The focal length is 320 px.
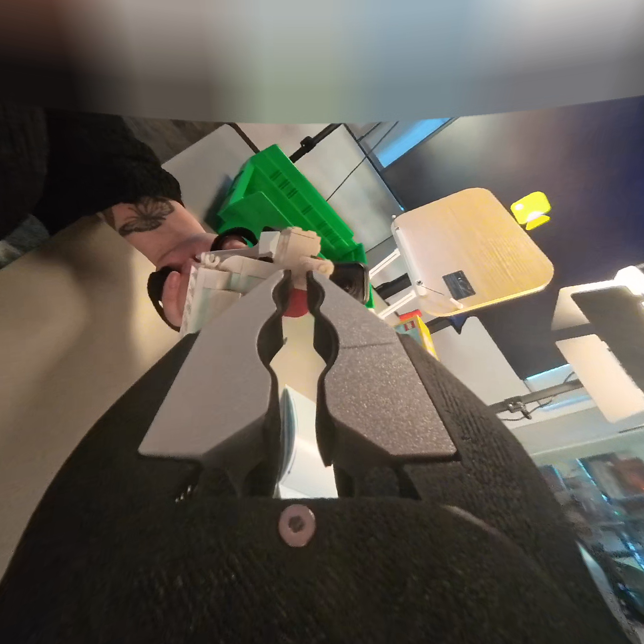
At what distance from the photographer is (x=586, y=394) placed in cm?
464.2

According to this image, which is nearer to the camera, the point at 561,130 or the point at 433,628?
the point at 433,628

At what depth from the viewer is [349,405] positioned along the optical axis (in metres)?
0.076

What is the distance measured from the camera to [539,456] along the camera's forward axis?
485.9 cm

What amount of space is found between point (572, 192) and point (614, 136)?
0.788 feet

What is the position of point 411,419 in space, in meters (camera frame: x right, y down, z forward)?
(0.019, 0.021, 0.074)

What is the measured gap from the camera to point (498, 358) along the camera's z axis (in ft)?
13.823

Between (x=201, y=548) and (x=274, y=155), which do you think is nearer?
(x=201, y=548)

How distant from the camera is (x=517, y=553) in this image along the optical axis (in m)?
0.054

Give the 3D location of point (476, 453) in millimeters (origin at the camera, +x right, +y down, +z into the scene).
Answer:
(30, 26, 68)

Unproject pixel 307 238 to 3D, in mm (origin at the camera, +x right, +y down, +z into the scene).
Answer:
(-8, -42, 157)

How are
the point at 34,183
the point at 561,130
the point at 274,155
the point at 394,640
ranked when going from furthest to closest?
1. the point at 561,130
2. the point at 274,155
3. the point at 34,183
4. the point at 394,640

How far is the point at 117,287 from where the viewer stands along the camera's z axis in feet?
1.001

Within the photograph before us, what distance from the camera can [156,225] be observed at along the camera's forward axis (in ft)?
1.003

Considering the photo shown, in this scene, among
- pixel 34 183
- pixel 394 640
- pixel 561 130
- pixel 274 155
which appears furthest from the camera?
pixel 561 130

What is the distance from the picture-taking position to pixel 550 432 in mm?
4886

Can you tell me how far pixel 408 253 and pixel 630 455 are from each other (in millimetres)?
5935

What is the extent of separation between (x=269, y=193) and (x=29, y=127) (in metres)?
0.455

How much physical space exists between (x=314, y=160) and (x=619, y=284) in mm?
2778

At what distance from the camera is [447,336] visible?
4.068m

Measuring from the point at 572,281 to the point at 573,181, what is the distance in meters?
0.561

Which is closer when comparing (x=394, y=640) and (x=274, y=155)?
(x=394, y=640)

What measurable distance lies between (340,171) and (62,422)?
3.083 metres
